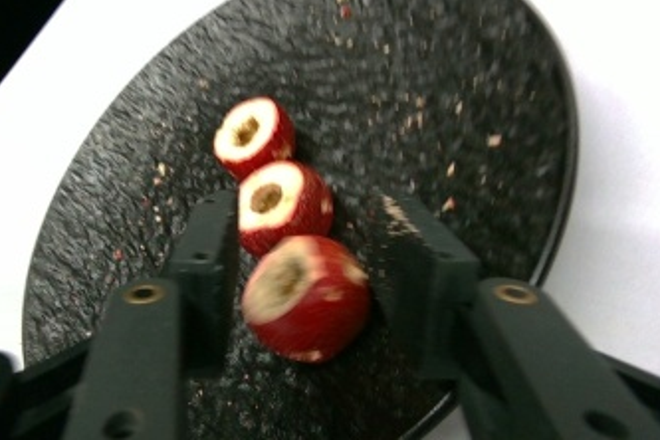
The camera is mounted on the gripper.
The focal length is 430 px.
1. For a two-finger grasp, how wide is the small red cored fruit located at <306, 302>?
Roughly 2.6cm
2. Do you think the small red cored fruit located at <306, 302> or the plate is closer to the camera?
The small red cored fruit
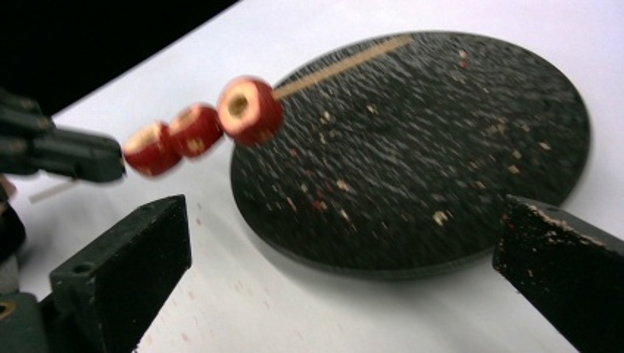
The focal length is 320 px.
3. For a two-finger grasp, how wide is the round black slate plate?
Roughly 19.0cm
